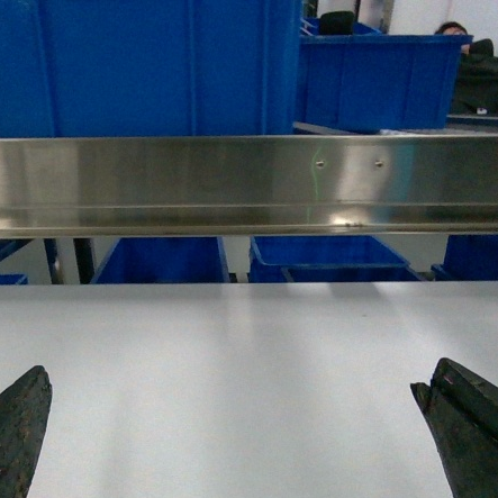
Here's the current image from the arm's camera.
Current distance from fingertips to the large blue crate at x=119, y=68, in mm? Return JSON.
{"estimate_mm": 389}
